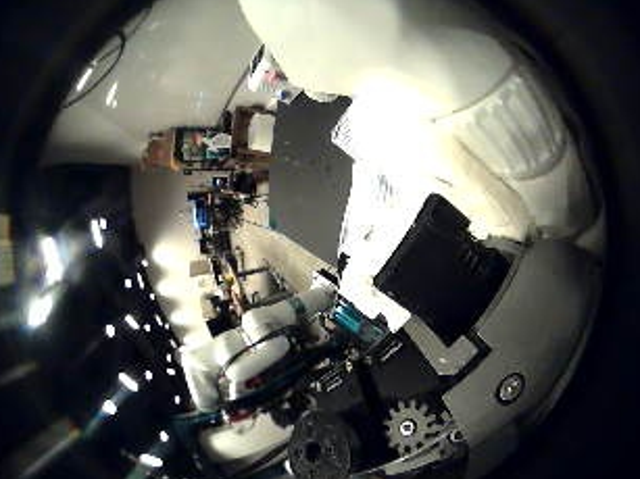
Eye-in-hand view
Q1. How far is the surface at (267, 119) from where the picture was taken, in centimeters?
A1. About 93.1 centimeters.

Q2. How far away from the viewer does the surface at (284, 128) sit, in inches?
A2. About 22.1 inches.

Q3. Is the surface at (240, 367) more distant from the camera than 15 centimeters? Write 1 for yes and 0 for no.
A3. 1

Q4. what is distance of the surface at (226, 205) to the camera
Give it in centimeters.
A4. About 388.2 centimeters.

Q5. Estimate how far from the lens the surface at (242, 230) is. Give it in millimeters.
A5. About 3888 millimeters.

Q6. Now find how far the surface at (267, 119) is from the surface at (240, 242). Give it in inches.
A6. About 154.2 inches.

